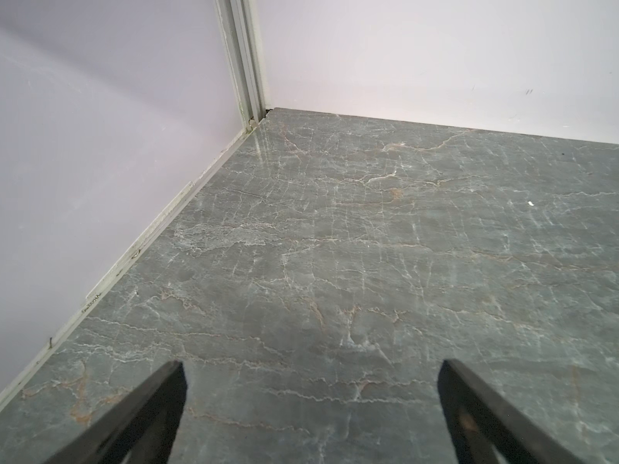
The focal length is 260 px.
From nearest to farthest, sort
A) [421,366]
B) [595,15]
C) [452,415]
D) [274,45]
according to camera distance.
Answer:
[452,415]
[421,366]
[595,15]
[274,45]

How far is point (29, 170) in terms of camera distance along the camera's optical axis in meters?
0.201

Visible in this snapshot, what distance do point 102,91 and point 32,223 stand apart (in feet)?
0.415

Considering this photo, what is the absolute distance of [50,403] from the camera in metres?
0.173

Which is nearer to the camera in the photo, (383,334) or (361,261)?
(383,334)

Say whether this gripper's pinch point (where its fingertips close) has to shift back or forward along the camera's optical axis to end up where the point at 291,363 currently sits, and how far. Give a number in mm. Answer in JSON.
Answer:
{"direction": "forward", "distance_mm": 85}

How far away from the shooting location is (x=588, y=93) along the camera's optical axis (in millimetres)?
321

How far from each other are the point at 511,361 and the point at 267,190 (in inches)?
10.01

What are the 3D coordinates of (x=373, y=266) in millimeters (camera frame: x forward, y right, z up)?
(227, 56, -28)

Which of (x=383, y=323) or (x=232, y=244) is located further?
(x=232, y=244)

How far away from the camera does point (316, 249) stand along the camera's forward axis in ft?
0.794

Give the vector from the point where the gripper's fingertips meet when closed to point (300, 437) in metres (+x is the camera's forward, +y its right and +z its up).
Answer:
(0.059, -0.004, -0.064)

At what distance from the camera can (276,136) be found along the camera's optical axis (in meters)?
0.379

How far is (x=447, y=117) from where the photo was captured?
15.12 inches

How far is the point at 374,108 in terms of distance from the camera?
40.8cm

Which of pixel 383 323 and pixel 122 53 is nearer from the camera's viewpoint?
pixel 383 323

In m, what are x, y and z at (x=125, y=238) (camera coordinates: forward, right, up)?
(0.271, -0.193, -0.006)

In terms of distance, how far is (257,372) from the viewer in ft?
0.583

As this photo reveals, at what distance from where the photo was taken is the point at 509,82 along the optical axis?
339mm

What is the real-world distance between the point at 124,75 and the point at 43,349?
0.242 metres

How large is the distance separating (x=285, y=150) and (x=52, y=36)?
23.2 cm

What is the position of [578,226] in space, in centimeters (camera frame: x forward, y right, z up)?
(24.3, 24.8, 0.5)

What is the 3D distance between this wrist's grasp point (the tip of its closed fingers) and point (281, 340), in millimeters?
100

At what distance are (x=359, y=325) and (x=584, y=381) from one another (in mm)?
138

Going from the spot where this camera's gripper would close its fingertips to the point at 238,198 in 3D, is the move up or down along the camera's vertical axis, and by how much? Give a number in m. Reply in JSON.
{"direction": "up", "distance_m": 0.085}

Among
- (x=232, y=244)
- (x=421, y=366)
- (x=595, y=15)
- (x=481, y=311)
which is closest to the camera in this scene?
(x=421, y=366)

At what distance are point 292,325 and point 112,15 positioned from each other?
1.034ft
